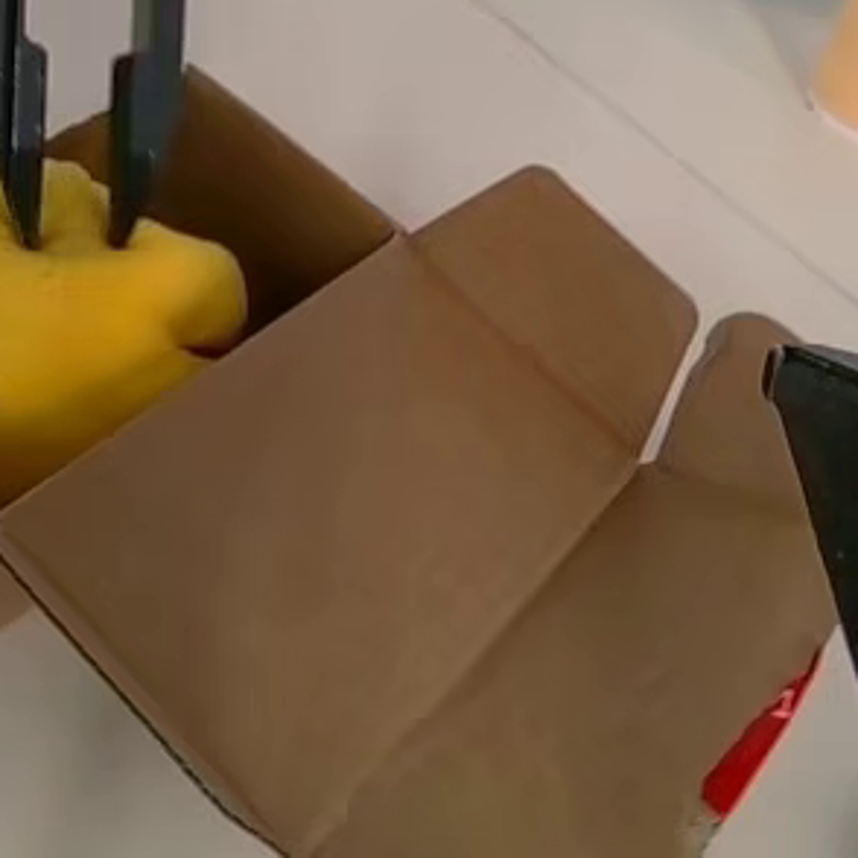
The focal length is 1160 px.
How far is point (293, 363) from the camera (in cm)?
26.5
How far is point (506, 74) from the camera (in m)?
0.492
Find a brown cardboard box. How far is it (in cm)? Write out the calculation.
Pixel: (453, 649)
Edge pixels: (141, 418), (726, 747)
Apparent size = √((726 − 141)² + (747 − 418)²) = 671 px
Real size ≈ 13.7 cm
Depth = focal length × real size ÷ apparent size = 1160 × 13.7 ÷ 671 = 23.7 cm
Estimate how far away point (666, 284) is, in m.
0.305
